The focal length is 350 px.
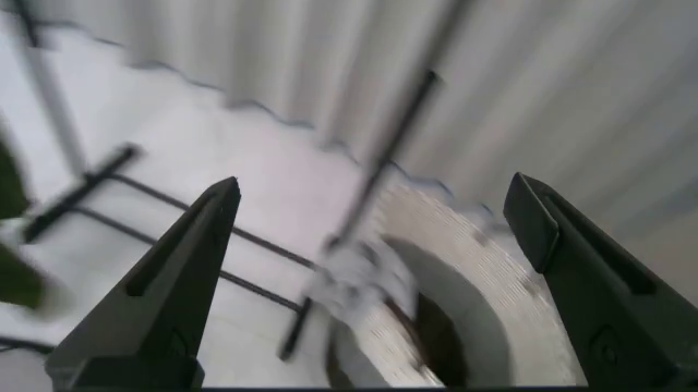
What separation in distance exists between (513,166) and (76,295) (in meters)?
1.37

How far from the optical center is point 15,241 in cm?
85.1

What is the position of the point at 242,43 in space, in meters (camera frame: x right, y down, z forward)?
(-0.367, -0.537, 1.224)

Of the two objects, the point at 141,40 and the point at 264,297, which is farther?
the point at 141,40

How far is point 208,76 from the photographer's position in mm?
1404

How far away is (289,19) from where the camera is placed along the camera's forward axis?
3.742 ft

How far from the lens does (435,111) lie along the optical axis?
1220 mm

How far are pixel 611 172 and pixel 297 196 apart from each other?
3.578 ft

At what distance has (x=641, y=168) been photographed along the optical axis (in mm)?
1146

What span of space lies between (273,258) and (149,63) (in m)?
0.99

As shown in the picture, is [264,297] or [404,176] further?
[404,176]

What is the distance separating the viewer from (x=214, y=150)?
125.2cm

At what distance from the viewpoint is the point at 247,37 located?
1213mm

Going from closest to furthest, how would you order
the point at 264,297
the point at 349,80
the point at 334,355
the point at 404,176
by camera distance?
1. the point at 334,355
2. the point at 264,297
3. the point at 349,80
4. the point at 404,176

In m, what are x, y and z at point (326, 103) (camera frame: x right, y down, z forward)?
(-0.075, -0.342, 1.308)

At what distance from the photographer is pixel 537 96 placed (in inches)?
41.89

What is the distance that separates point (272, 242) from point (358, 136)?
544 mm

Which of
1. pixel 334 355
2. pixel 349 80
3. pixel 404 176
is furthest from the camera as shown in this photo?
pixel 404 176

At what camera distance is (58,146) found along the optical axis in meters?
1.05

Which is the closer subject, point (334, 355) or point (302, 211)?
point (334, 355)

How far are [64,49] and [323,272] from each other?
1403mm

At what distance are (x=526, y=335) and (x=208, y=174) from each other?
1026mm

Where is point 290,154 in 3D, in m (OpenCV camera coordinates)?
(-0.219, -0.161, 1.366)
